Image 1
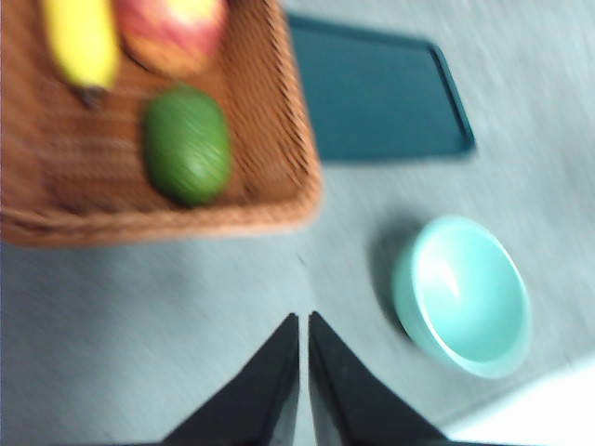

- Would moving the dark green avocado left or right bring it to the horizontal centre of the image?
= right
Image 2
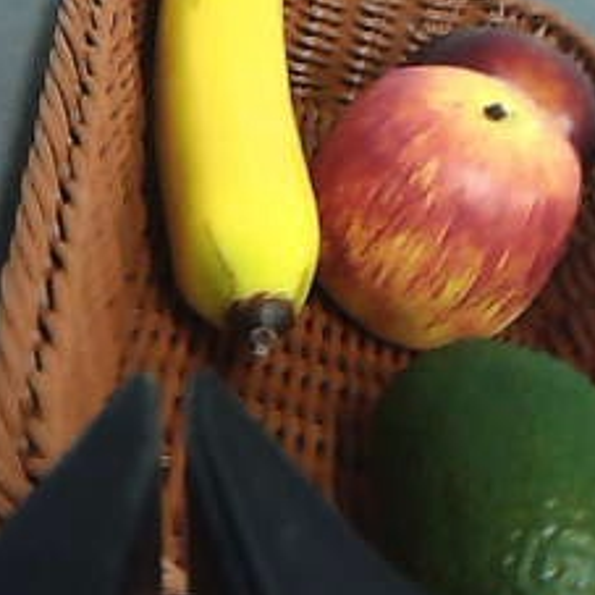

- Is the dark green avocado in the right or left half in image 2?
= right
